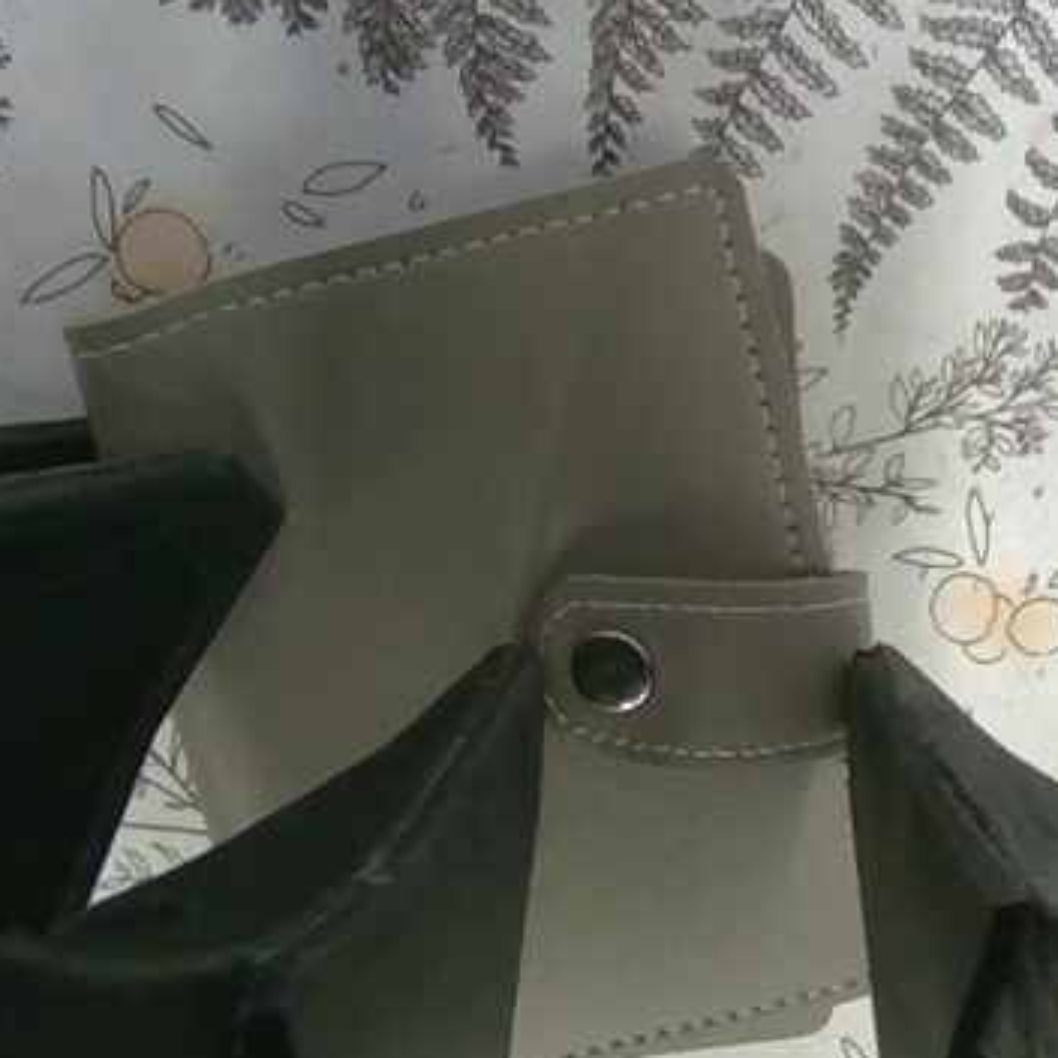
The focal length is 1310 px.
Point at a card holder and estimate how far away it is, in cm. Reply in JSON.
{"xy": [497, 383], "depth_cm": 14.7}
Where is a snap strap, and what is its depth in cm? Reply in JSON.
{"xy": [692, 665], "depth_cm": 15.2}
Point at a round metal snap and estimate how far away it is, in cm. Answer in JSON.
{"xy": [611, 665], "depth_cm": 15.2}
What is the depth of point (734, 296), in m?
0.148
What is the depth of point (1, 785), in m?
0.118
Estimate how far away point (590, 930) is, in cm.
16.1
